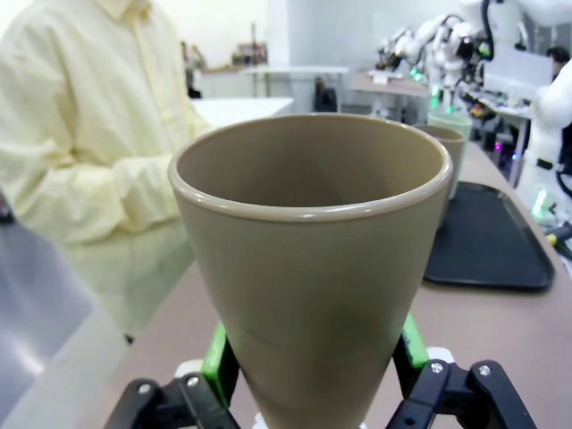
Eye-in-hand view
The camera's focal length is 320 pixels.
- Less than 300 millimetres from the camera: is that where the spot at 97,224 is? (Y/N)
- N
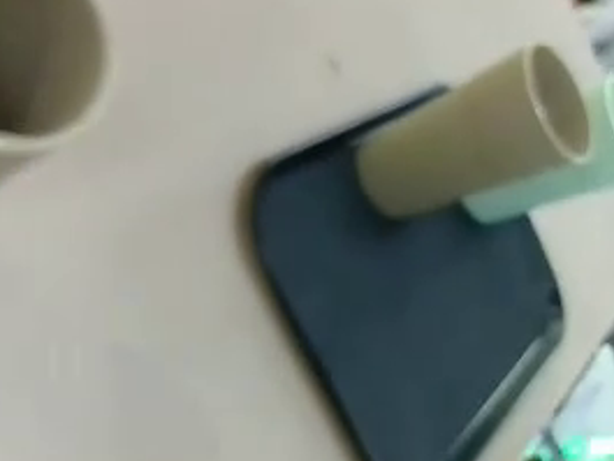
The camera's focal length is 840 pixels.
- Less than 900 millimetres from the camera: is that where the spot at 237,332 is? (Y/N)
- Y
